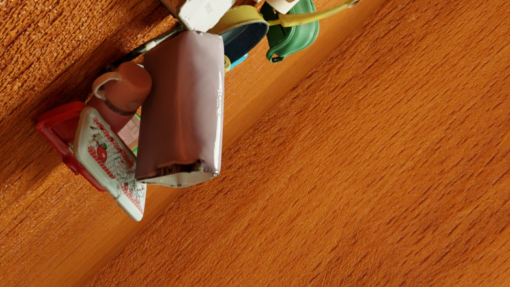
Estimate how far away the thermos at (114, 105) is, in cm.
88.0
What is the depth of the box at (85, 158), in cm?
83.9
